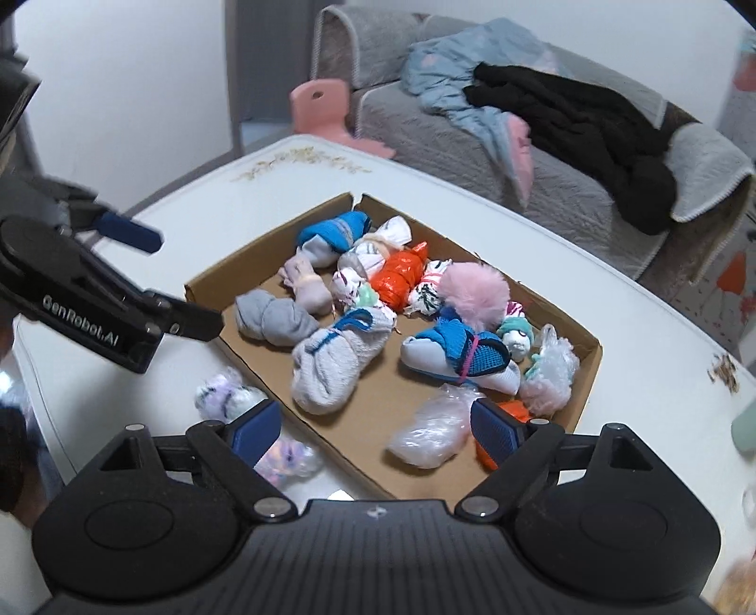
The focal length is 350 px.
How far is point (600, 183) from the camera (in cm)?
84.2
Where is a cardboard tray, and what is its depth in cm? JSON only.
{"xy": [387, 398], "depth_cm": 27.4}
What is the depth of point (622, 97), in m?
0.883
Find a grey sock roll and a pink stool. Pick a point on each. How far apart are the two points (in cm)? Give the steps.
Grey sock roll: pixel (263, 317), depth ≈ 27.5 cm
Pink stool: pixel (321, 101), depth ≈ 98.1 cm
Gap across the image ≈ 72.1 cm
Depth gap = 98.1 - 27.5 = 70.6 cm
Straight-line distance = sqrt(gap across the image^2 + depth gap^2) = sqrt(72.1^2 + 70.6^2) = 100.9 cm
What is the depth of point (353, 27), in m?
0.897
